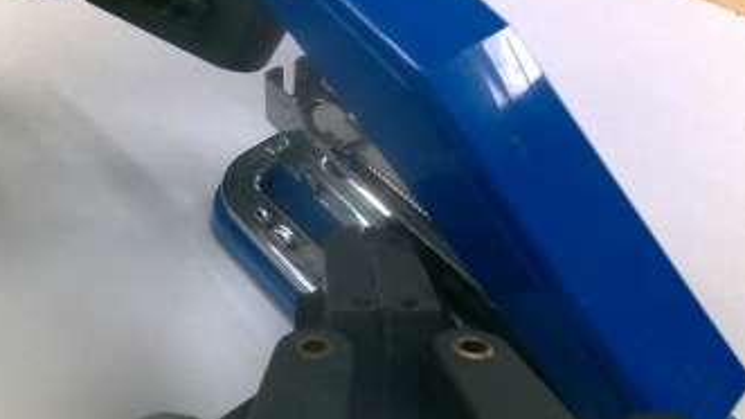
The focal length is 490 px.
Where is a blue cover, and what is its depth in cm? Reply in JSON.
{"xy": [426, 66], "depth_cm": 6.9}
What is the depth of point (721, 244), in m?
0.138
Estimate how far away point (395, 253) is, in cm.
8.4
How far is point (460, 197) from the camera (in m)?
0.071
